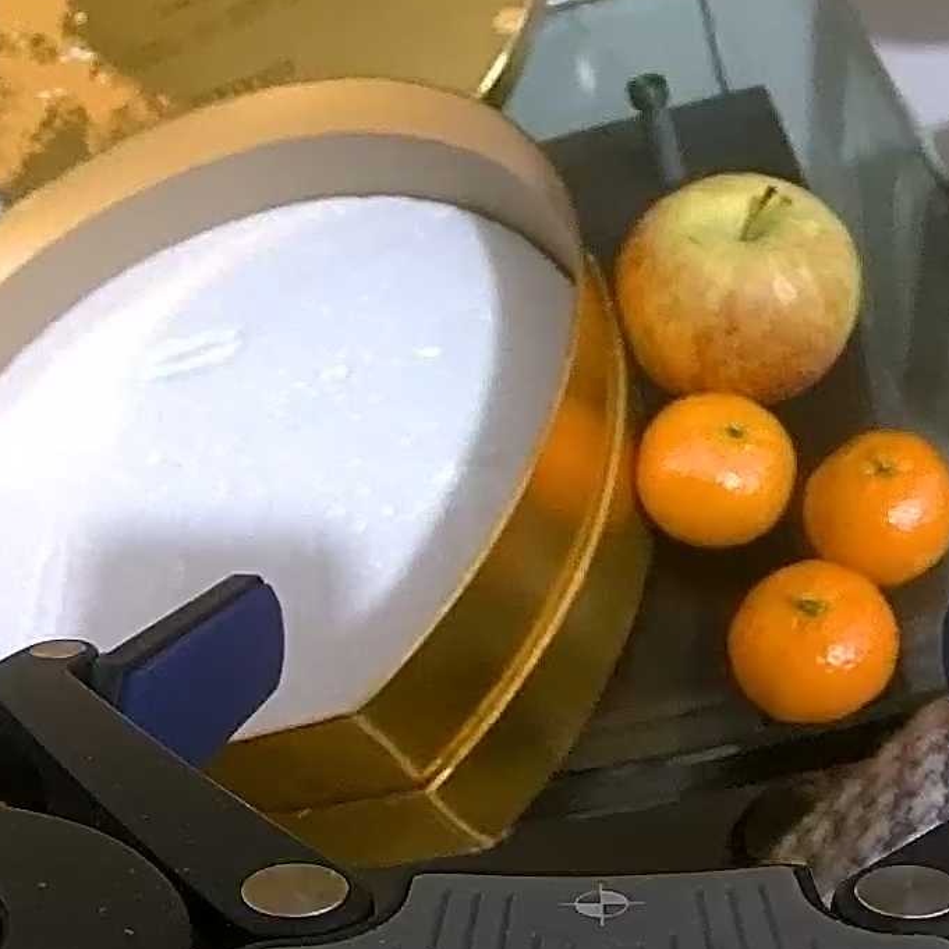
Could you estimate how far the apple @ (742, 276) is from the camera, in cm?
31.1 cm.
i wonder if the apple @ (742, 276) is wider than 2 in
Yes.
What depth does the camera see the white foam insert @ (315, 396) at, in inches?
14.7 in.
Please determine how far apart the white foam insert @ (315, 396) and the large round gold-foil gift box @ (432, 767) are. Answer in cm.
18.1 cm.
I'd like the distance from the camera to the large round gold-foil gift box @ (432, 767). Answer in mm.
228 mm.
